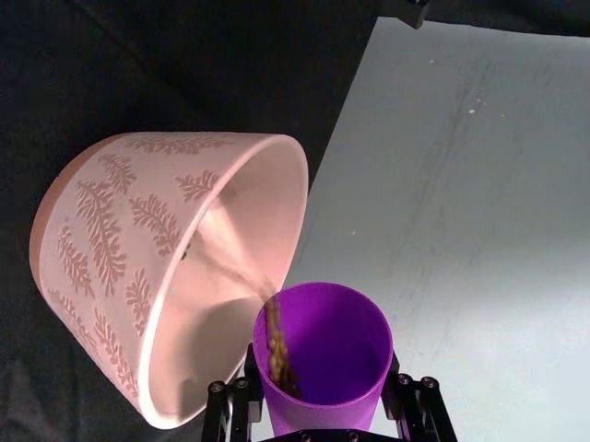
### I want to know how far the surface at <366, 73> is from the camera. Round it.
About 0.81 metres

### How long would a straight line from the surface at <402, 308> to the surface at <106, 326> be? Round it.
About 0.69 metres

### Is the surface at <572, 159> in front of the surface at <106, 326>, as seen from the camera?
No

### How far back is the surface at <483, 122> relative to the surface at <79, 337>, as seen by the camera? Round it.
About 0.60 metres

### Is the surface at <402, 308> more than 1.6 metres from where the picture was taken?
No

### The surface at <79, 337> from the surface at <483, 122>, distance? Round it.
About 0.80 metres

